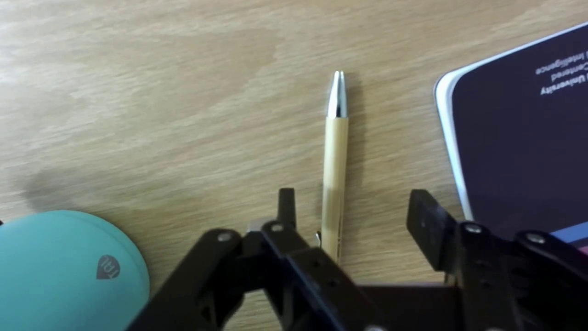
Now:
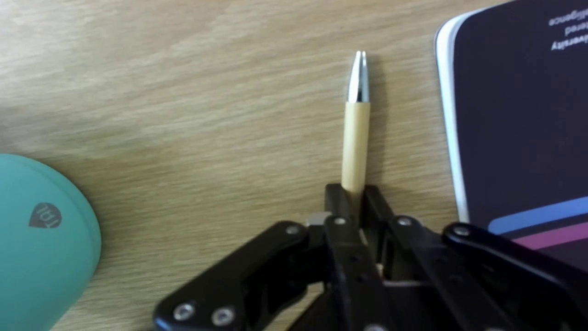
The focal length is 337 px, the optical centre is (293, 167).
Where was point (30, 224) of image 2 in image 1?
[97, 277]
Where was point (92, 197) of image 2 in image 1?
[141, 243]
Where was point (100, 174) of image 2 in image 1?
[148, 223]
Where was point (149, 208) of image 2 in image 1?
hidden
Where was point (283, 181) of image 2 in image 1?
[313, 220]
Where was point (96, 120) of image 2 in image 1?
[143, 176]
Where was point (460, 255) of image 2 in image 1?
on the gripper
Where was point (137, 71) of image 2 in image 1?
[179, 131]
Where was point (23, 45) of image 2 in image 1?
[79, 115]
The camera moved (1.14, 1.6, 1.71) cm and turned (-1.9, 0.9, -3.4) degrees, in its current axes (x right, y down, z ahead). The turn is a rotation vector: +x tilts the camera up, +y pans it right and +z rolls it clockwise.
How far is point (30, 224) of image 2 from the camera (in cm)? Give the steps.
Same point in image 1: (97, 277)
Lens distortion: small
Without the rotation = (97, 277) rotated by (1.9, -0.9, 3.4) degrees = (86, 254)
Disparity in x = 86 − 30 = 56 px
Pixels from centre = 86 − 293 = -207 px
Depth = (focal length × move right − pixels from centre × move ahead) ÷ disparity = (337 × 1.14 − (-207) × 1.71) ÷ 56 = (384.18 − (-353.97)) ÷ 56 = 738.15 ÷ 56 = 13.2 cm
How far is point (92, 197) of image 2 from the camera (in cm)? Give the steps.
Same point in image 1: (141, 243)
Lens distortion: small
Without the rotation = (141, 243) rotated by (1.9, -0.9, 3.4) degrees = (132, 223)
Disparity in x = 132 − 92 = 40 px
Pixels from centre = 132 − 293 = -161 px
Depth = (focal length × move right − pixels from centre × move ahead) ÷ disparity = (337 × 1.14 − (-161) × 1.71) ÷ 40 = (384.18 − (-275.31)) ÷ 40 = 659.49 ÷ 40 = 16.5 cm
